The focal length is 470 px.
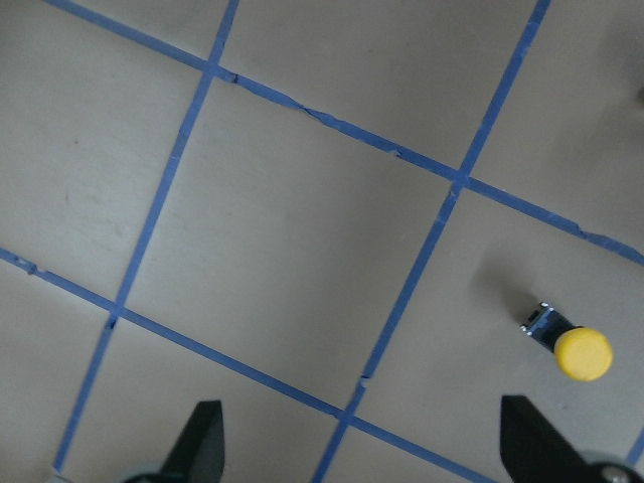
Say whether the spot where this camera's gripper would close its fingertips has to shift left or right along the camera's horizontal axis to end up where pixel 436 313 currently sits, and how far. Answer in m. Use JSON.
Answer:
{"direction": "right", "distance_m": 0.088}

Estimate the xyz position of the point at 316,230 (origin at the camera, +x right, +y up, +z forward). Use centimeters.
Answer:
(-0.6, 1.1, 41.7)

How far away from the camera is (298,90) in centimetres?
40.3

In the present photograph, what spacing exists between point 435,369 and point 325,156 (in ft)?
0.702

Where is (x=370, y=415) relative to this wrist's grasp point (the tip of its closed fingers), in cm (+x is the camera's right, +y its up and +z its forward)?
(3.2, -10.2, 27.2)

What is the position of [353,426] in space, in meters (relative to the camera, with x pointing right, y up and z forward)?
(0.028, -0.170, 0.434)

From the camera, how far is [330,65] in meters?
0.398

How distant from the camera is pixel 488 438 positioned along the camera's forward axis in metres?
0.422

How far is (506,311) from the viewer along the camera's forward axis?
1.335 feet

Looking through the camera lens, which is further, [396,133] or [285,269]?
[285,269]

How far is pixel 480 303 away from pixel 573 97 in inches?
7.32

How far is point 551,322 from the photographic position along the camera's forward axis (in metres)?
0.378

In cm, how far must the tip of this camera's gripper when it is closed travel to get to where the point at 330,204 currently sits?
26.8

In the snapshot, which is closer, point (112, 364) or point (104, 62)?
point (104, 62)

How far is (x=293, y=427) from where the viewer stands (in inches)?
17.43

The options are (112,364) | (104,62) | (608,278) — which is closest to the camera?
(608,278)

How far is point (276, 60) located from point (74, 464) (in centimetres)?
44.5

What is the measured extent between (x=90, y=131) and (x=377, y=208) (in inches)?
10.74

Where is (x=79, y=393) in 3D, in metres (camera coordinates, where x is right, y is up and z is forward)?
(-0.242, -0.151, 0.464)

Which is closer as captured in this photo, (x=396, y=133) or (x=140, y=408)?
(x=396, y=133)

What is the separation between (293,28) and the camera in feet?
1.303

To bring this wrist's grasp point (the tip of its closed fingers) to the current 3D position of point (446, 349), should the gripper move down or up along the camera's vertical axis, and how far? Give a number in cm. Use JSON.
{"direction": "down", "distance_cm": 3.8}

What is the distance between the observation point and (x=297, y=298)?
427 mm

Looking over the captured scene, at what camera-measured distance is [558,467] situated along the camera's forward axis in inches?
4.35

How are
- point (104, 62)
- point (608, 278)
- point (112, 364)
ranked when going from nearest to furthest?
point (608, 278), point (104, 62), point (112, 364)

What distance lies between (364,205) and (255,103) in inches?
5.18

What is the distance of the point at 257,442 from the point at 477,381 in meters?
0.215
